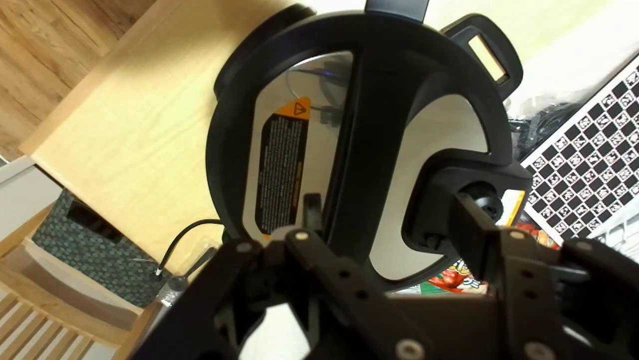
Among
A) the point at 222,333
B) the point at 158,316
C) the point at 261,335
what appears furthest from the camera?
the point at 158,316

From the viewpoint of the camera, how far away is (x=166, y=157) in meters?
0.596

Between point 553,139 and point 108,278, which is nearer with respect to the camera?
point 553,139

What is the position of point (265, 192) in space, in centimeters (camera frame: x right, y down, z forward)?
(-4.9, 1.0, 32.0)

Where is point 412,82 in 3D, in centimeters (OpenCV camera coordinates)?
(6.2, -6.8, 25.2)

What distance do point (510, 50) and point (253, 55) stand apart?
210 millimetres

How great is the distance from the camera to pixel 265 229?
33.7cm

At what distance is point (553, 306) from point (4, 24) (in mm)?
1702

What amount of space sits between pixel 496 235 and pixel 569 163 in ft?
1.689

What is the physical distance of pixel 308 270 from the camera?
10.2cm

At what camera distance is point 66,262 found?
1.059 meters

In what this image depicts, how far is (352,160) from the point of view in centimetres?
25.8

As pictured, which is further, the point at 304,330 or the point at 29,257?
the point at 29,257

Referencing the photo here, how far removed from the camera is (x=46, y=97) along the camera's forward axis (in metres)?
1.360

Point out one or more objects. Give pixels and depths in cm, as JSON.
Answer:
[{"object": "handle", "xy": [380, 115], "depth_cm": 25.1}]

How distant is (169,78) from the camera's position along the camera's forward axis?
1.770 feet

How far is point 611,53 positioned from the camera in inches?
20.22

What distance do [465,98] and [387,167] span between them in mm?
82
